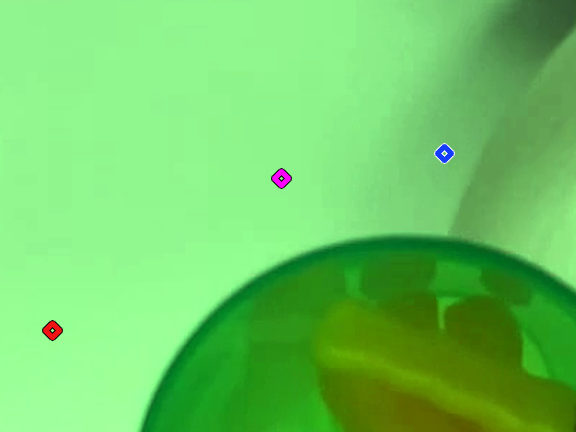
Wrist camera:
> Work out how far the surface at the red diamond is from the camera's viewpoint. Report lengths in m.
About 0.352 m.
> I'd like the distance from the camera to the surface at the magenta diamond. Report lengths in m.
Depth: 0.321 m.
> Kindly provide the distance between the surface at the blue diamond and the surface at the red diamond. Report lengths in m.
roughly 0.141 m
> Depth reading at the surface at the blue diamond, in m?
0.305 m.
